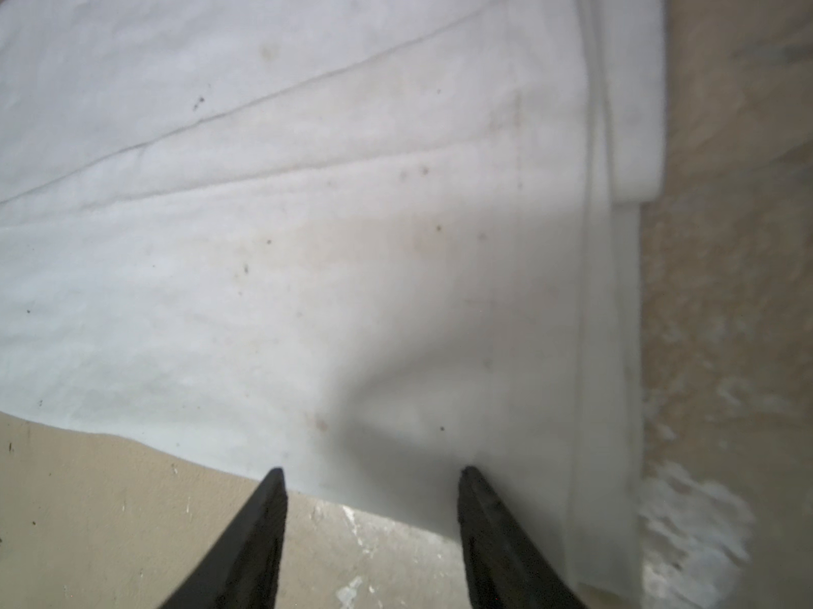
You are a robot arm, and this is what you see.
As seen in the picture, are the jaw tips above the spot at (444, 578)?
yes
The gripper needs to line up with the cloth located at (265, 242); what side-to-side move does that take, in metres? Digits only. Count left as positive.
0.036
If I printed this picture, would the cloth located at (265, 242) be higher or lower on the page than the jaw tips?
higher
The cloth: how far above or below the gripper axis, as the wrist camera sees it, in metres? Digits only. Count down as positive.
-0.051
